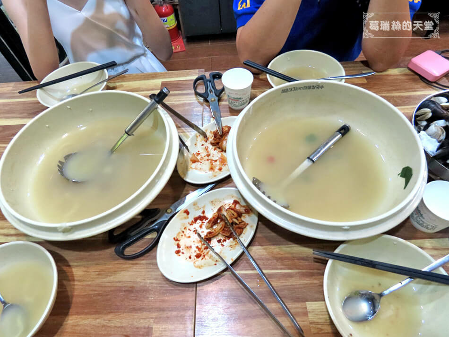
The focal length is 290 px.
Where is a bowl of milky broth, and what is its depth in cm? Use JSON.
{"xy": [340, 172], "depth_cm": 46.7}
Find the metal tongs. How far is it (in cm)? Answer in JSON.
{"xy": [263, 276], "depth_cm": 41.1}
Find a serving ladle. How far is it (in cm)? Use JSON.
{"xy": [123, 137], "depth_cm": 51.1}
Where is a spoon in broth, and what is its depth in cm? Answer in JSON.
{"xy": [99, 156], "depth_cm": 52.3}
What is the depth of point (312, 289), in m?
0.409
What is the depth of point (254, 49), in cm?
64.8
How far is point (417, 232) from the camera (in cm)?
43.7
